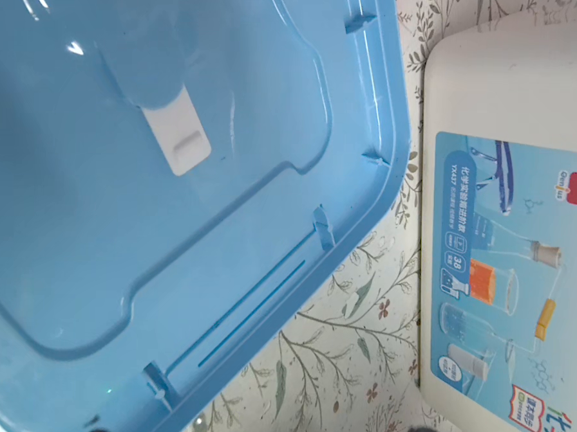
**What is the depth value of point [353, 57]? [meters]**
0.22 m

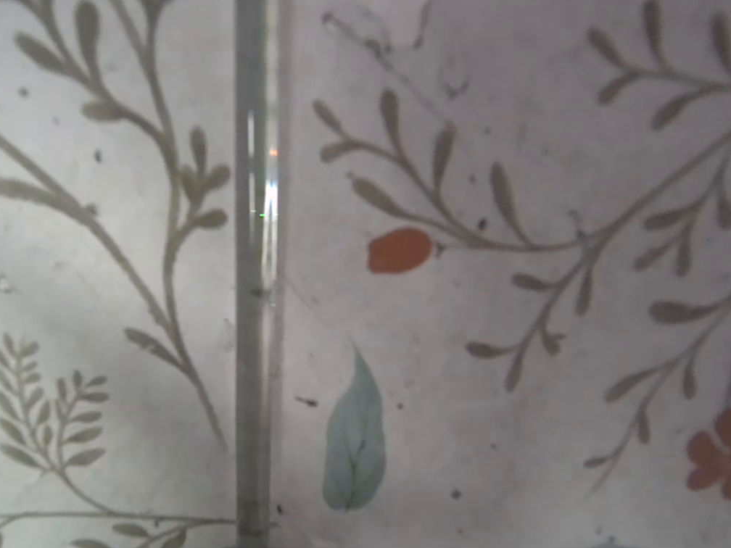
**What is the depth value of point [564, 170]? [meters]**
0.09 m

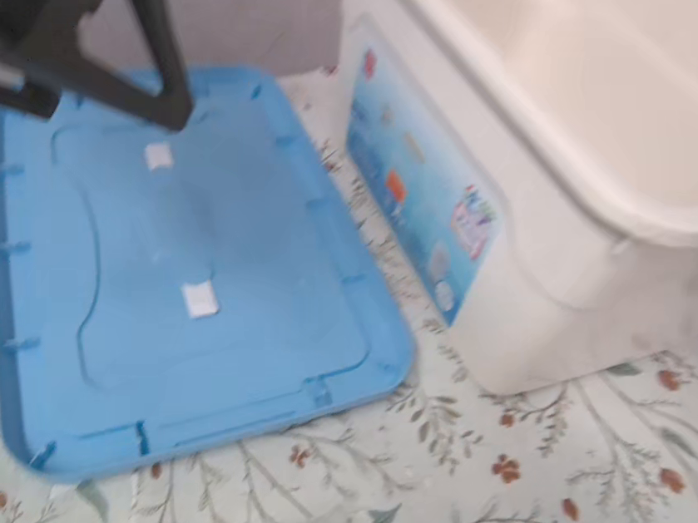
**What is the depth value of point [118, 314]? [meters]**
0.34 m

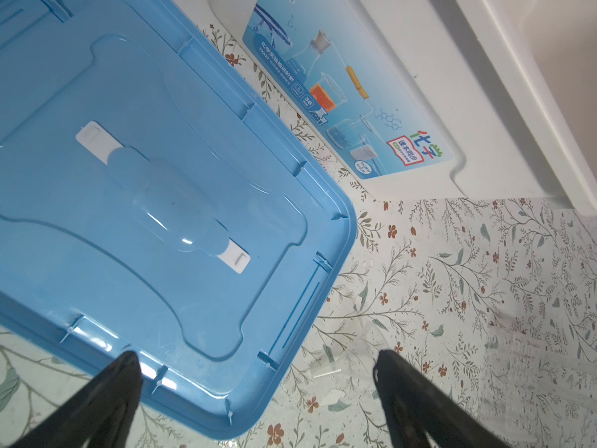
**What is the depth value of point [63, 38]? [meters]**
0.16 m

